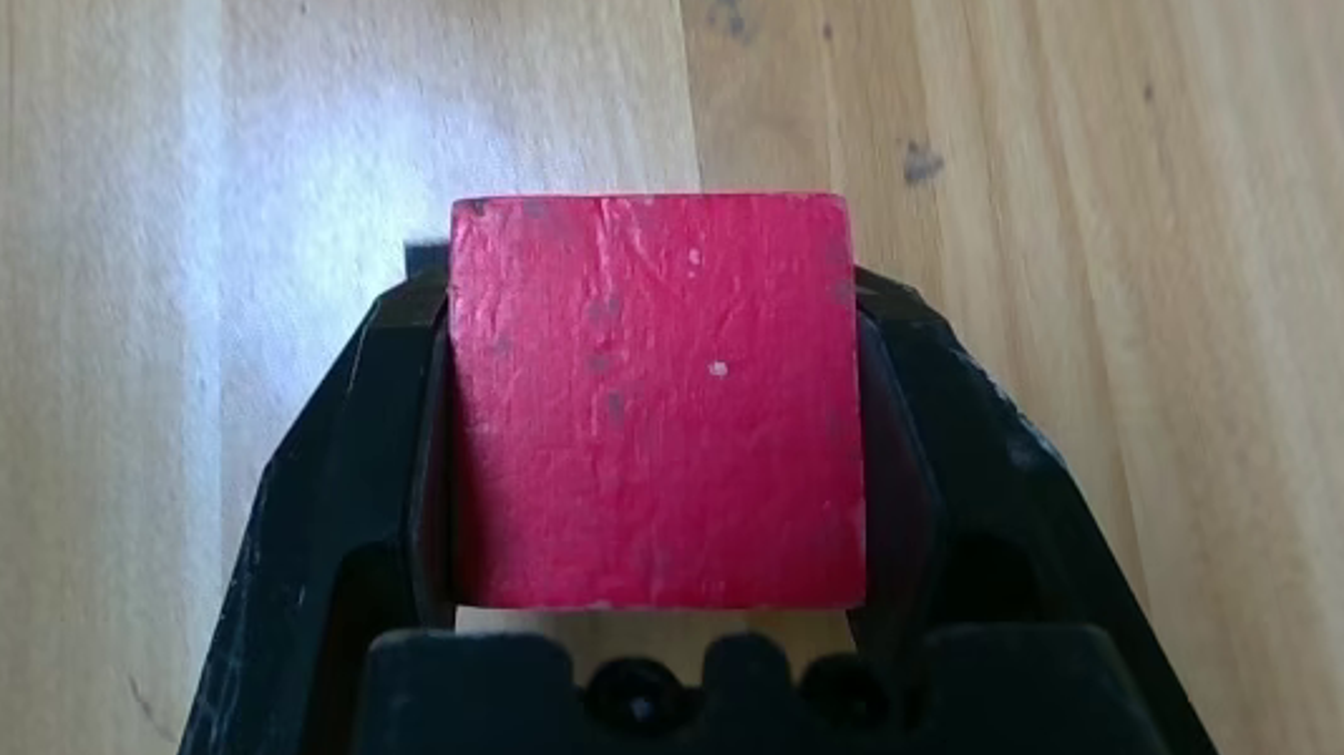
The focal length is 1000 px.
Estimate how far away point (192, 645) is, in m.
0.15
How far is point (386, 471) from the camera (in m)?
0.09
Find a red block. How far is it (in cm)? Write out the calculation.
Pixel: (658, 436)
Edges: (655, 198), (660, 606)
Size in pixels = sqrt((660 - 655)^2 + (606 - 198)^2) = 408 px
True size: about 4.2 cm
Distance from the camera = focal length * true size / size in pixels = 1000 * 4.2 / 408 = 10.3 cm
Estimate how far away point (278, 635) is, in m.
0.07
